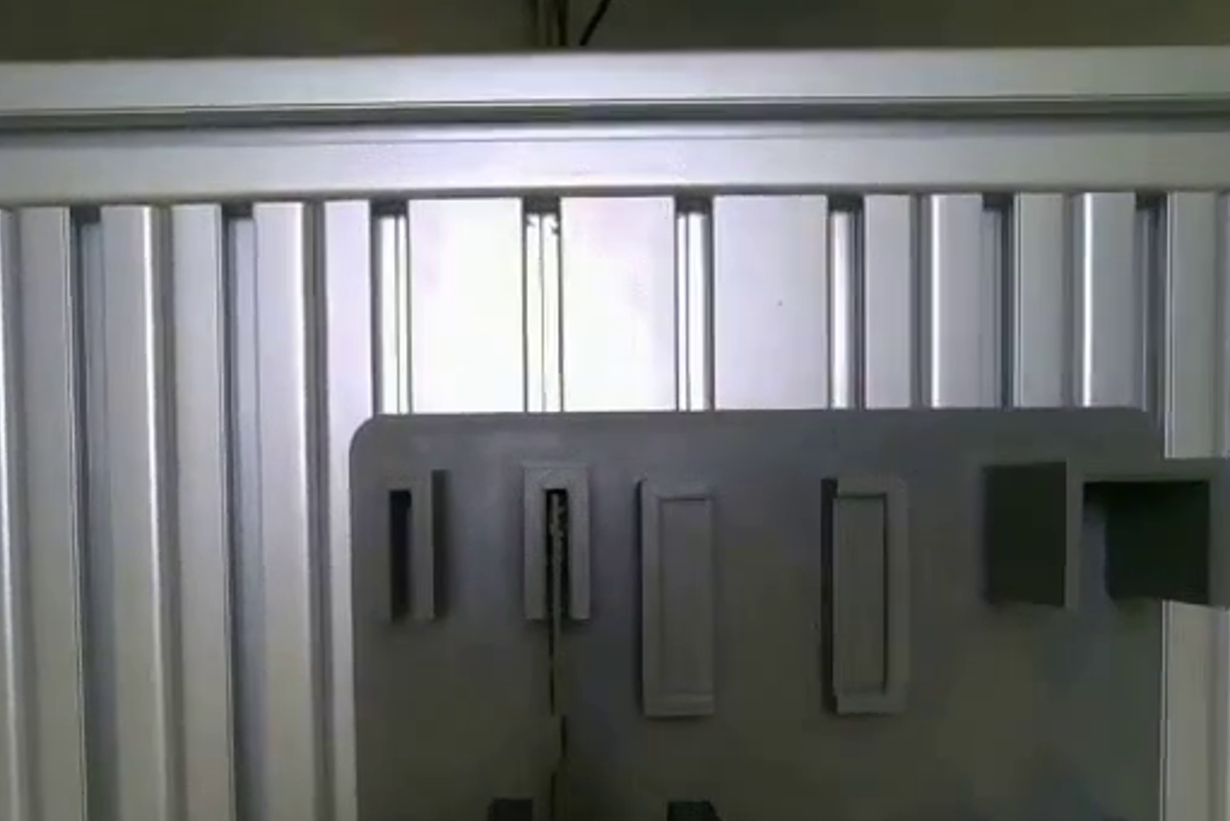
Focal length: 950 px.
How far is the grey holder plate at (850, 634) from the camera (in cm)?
24.6
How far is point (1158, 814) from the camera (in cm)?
24.8
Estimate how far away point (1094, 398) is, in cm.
24.7
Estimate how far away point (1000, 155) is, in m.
0.245
